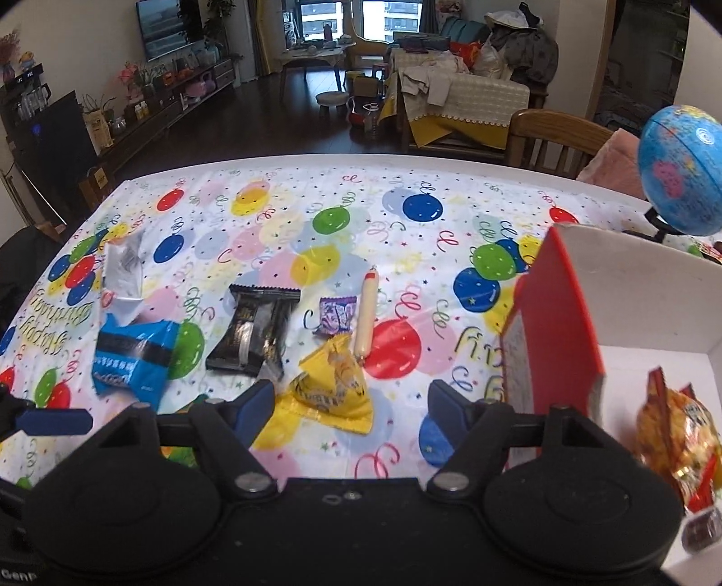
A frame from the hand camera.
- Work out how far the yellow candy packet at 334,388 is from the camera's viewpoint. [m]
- 0.186 metres
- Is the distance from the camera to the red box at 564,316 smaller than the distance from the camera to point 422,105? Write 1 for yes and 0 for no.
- 1
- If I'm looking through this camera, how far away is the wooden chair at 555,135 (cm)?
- 57.6 centimetres
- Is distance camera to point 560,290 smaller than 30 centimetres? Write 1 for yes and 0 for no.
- 1
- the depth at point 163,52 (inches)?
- 88.3 inches
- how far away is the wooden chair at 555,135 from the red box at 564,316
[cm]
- 67.6 centimetres
